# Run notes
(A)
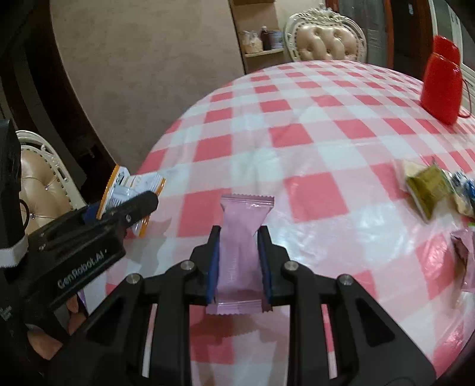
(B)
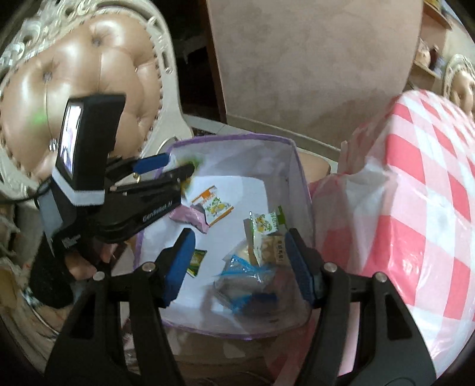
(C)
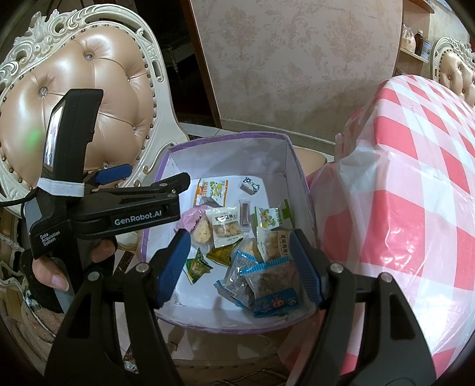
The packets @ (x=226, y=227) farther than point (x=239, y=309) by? 78 millimeters
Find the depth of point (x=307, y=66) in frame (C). 649 millimeters
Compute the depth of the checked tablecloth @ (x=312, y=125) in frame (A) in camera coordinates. 243 millimeters
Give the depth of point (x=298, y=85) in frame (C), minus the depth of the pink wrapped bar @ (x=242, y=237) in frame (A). 647 millimeters
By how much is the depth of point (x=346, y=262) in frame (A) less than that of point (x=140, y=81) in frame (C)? 242 millimeters
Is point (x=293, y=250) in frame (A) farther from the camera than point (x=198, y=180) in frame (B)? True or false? False
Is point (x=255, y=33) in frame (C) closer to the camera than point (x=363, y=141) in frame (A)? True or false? False
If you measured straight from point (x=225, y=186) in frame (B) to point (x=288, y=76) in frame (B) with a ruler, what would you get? 705 millimeters
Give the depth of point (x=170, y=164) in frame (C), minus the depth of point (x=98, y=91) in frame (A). -371 millimeters
